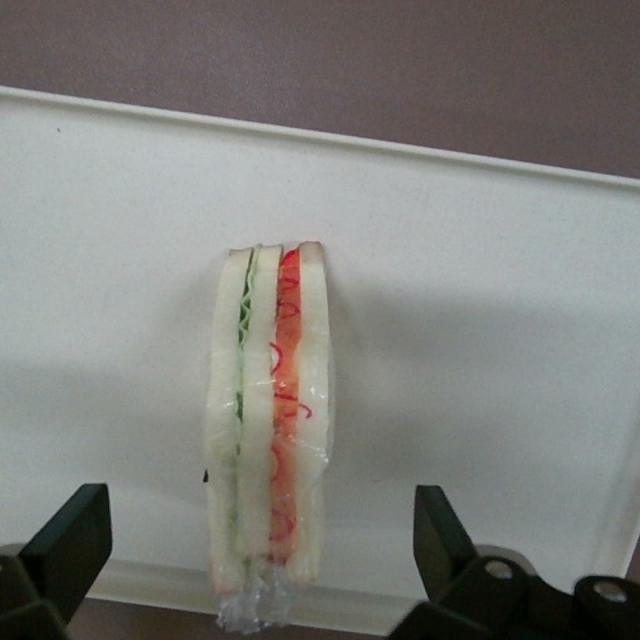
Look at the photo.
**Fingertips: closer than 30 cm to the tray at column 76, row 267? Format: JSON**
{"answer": true}

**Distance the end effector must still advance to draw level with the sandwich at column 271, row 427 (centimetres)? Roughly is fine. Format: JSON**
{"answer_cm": 3}

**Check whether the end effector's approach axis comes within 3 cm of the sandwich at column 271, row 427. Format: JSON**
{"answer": true}

